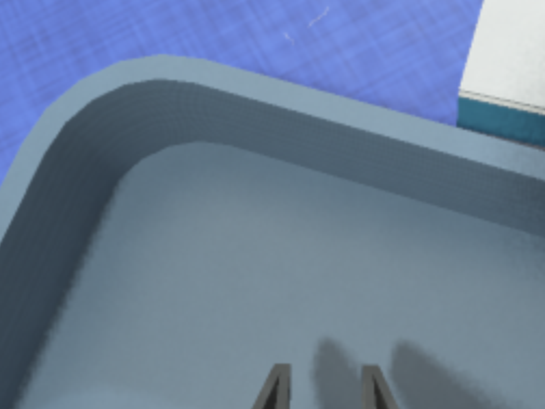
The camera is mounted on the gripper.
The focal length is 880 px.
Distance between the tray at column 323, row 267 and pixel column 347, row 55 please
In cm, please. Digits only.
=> 5.3
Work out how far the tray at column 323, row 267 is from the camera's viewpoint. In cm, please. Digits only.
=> 18.8
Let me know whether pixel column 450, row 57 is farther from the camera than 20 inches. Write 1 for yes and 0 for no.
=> 0
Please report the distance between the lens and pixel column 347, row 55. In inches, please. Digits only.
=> 8.2
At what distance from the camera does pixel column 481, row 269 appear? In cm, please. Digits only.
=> 18.2
